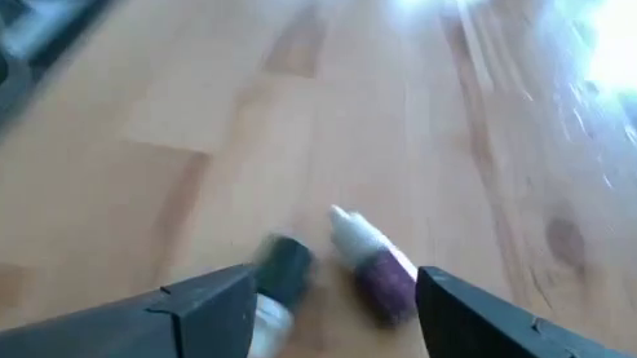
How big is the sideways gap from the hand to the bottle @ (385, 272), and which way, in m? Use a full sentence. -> The lateral shift required before the jaws line up with the bottle @ (385, 272) is 0.018 m to the right.
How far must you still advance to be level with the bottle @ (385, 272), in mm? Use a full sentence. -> Counting only the direction the gripper points, the bottle @ (385, 272) is ahead of the jaw tips by 28 mm.
